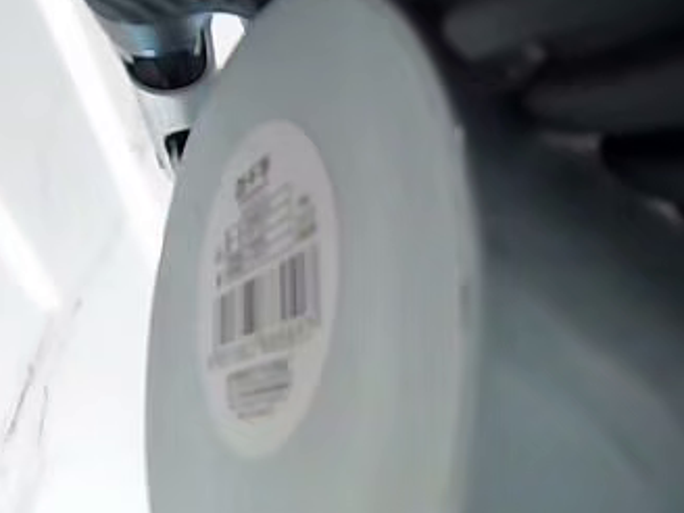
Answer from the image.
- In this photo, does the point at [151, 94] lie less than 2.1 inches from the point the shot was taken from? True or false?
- false
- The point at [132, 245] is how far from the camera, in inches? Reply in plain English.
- The distance between the lens and the point at [132, 245] is 29.0 inches.
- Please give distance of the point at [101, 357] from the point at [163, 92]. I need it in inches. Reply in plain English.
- A string stretched from the point at [101, 357] to the point at [163, 92] would measure 26.7 inches.
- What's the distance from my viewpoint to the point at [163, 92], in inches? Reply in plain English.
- The estimated depth of the point at [163, 92] from the camera is 4.8 inches.
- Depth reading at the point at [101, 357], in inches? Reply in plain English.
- In this image, the depth of the point at [101, 357] is roughly 29.3 inches.
